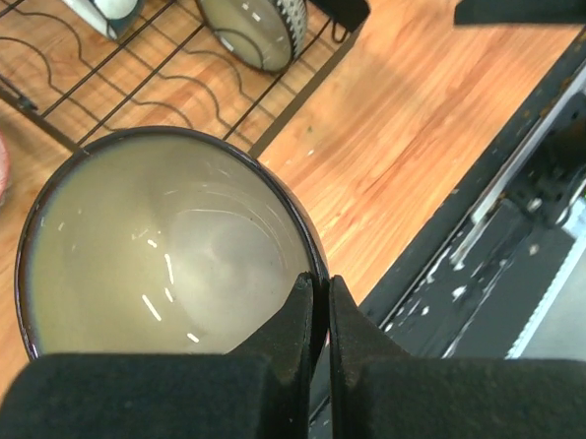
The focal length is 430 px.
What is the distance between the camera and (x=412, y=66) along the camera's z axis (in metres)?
0.488

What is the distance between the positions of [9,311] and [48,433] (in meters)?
0.390

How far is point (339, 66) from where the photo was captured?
0.470m

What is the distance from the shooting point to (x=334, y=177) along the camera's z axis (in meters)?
0.435

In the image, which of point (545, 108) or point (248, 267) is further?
point (545, 108)

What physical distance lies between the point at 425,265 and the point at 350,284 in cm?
8.6

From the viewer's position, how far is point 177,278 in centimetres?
20.1

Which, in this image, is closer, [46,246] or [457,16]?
[46,246]

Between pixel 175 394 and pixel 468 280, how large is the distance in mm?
448

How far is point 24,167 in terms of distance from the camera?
0.384m

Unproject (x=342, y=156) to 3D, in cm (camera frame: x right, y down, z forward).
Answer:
(5.2, -6.5, 44.3)

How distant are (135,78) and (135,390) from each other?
0.438 m

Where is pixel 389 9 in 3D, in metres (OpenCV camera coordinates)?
(0.116, -0.251, 0.503)

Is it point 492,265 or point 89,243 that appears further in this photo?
point 492,265

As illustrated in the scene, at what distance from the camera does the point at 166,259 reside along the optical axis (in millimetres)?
200

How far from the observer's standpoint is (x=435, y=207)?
1.468 feet

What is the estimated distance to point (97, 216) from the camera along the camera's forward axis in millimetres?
185

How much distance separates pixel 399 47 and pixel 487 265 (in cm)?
26.9

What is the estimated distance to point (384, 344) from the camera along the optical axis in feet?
0.273

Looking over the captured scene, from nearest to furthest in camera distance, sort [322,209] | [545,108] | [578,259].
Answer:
1. [322,209]
2. [578,259]
3. [545,108]

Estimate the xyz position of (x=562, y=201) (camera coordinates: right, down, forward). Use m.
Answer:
(0.315, -0.021, 0.472)

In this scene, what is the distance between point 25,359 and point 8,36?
0.289 meters

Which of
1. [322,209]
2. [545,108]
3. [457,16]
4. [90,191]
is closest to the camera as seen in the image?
[90,191]
